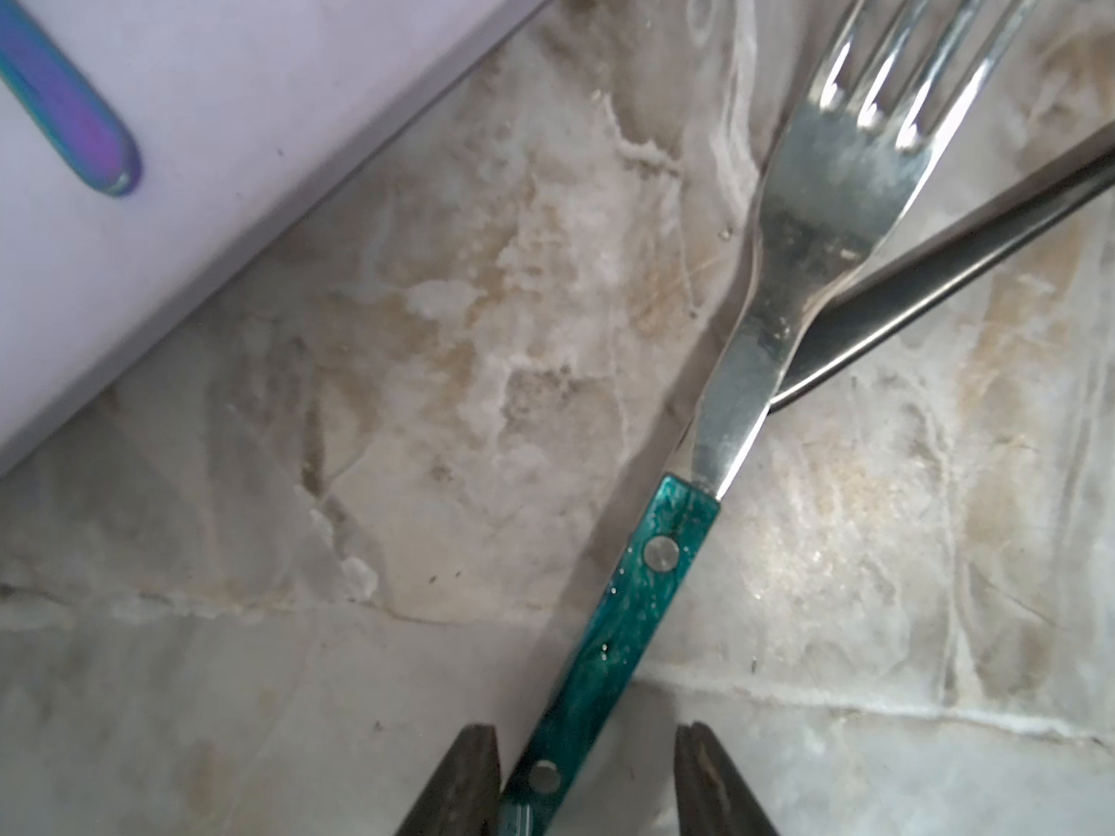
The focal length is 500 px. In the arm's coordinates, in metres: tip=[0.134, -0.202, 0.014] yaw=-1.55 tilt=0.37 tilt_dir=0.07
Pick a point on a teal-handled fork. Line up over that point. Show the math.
Teal-handled fork: at (668, 543)
Spot straight below the gripper: (595, 742)
Gap right in the image ≈ 0.014 m
Gap up in the image ≈ 0.036 m
Image right, in the arm's axes = (cos(yaw), sin(yaw)) = (cos(-1.55), sin(-1.55)) = (0.021, -1.000)
Image up, in the arm's axes = (-sin(yaw), cos(yaw)) = (1.000, 0.021)
Move = gap right · image right + gap up · image up = 0.014 · (0.021, -1.000) + 0.036 · (1.000, 0.021) = (0.036, -0.013) m
Target = tip + move = (0.134, -0.202) + (0.036, -0.013) = (0.170, -0.215) m
Length of the move = √(0.036² + (-0.013)²) = 0.038 m
Already lined up (within 0.02 m)? 0.038 ≥ 0.02, so no
